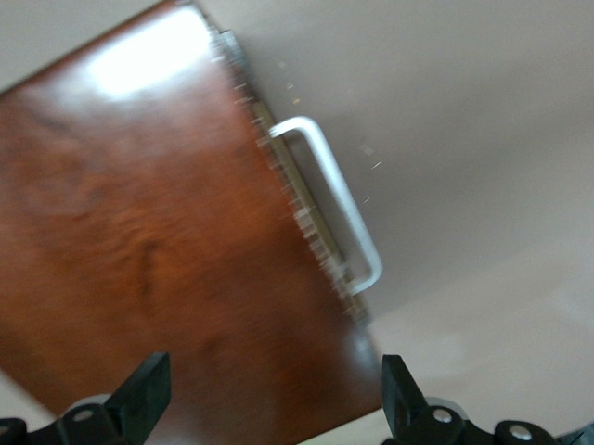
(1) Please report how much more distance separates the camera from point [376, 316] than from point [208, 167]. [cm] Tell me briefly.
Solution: About 30.7 cm.
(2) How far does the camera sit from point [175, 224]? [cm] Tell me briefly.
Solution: Around 23.8 cm.
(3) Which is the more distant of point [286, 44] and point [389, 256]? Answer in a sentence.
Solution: Point [389, 256] lies farther out.
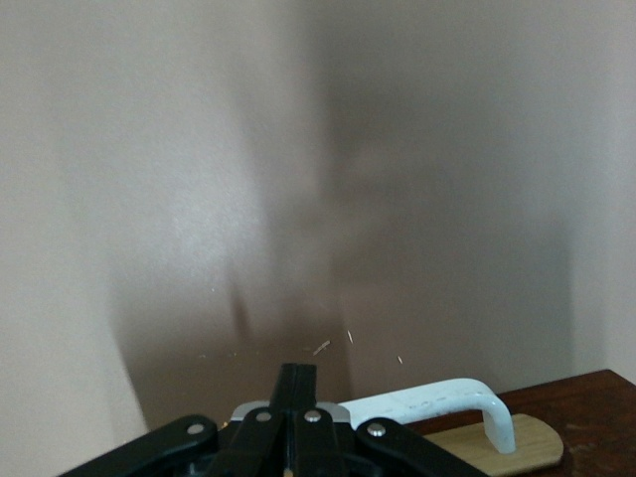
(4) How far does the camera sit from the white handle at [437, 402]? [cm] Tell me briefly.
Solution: Around 16.6 cm.
